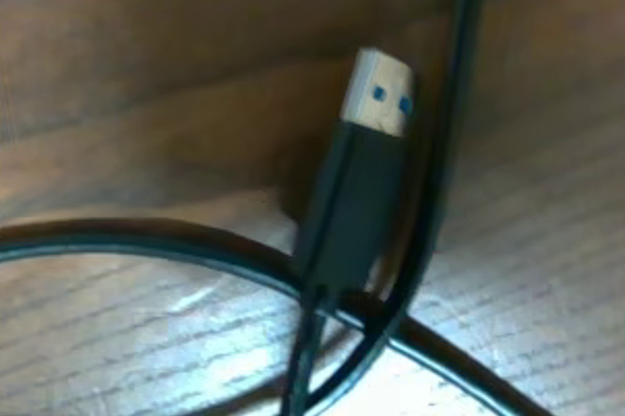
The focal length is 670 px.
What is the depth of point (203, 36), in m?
0.121
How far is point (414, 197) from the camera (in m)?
0.124
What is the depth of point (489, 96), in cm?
11.9
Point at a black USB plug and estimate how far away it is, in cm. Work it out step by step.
Position in the image: (346, 224)
Edge pixels: (320, 303), (402, 62)
Apparent span = √((402 - 320)² + (303 - 62)²) = 255 px
True span ≈ 4.5 cm
Distance from the camera = focal length · true span / apparent span = 670 · 4.5 / 255 = 11.8 cm
